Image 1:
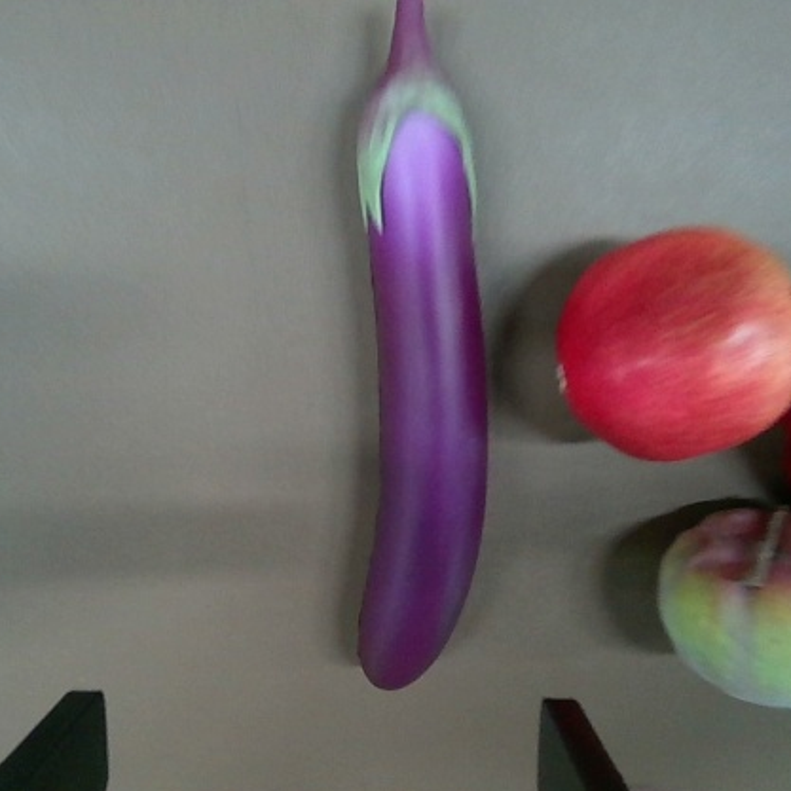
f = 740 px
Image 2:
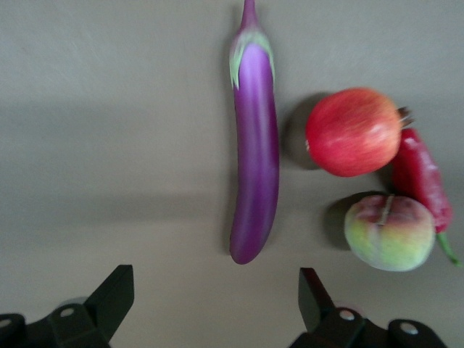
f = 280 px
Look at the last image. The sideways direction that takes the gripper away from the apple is left.
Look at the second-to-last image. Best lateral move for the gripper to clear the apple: left.
